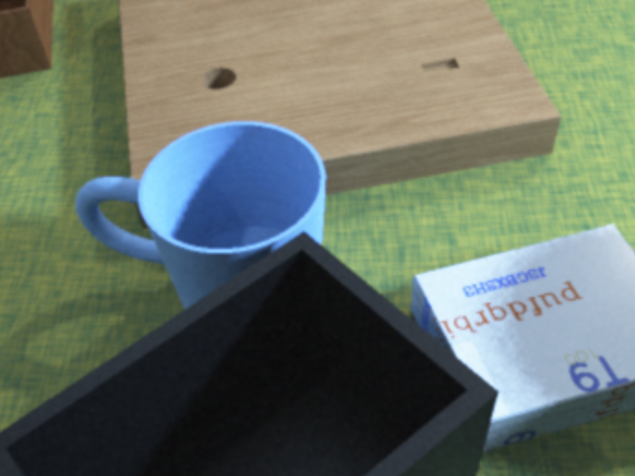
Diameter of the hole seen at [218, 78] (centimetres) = 1.9
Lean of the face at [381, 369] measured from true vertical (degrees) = 0
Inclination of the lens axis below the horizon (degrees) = 47
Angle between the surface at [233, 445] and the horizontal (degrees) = 0
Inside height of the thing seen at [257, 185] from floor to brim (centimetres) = 5.7
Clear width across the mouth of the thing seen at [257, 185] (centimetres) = 7.0
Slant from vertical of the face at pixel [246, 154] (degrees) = 5
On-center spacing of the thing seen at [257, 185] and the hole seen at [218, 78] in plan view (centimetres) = 12.9
